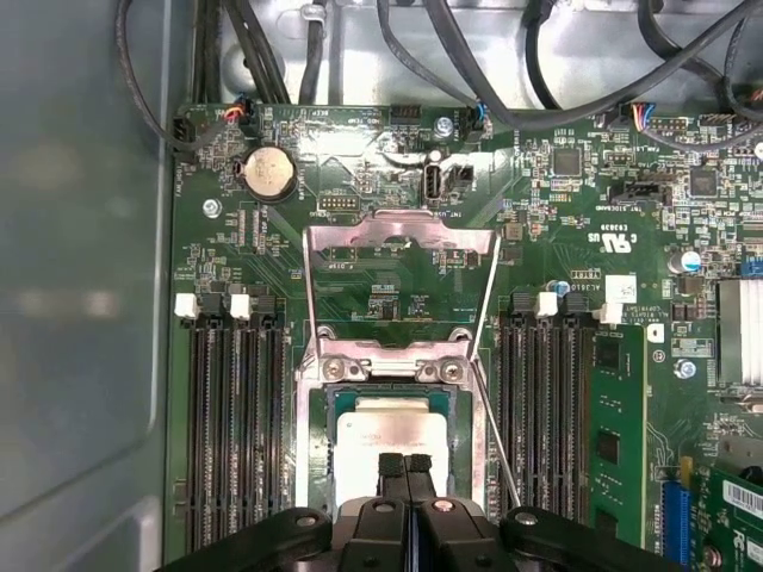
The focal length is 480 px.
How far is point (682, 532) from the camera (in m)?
0.18
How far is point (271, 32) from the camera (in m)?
0.21
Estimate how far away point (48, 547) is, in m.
0.12
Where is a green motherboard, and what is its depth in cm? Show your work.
Position in the image: (605, 219)
Edge pixels: (172, 333), (717, 333)
Apparent span = 717 - 172 = 545 px
Physical span ≈ 22.3 cm
Distance = focal length * physical span / apparent span = 480 * 22.3 / 545 = 19.6 cm
